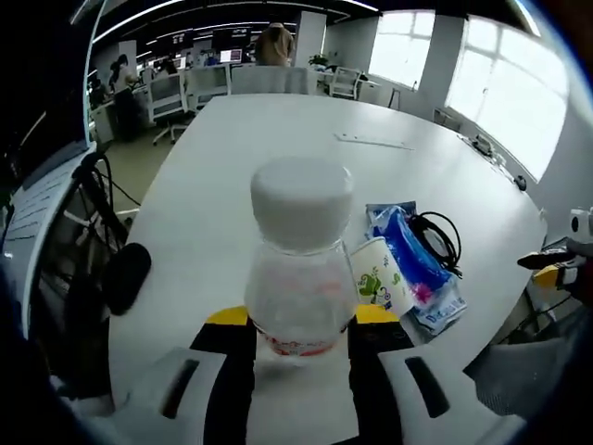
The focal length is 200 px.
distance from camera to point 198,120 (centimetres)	52.7
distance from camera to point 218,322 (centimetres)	8.3
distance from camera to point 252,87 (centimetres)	87.0
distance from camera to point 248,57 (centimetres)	230.1
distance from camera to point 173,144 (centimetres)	190.9
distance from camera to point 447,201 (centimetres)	38.0
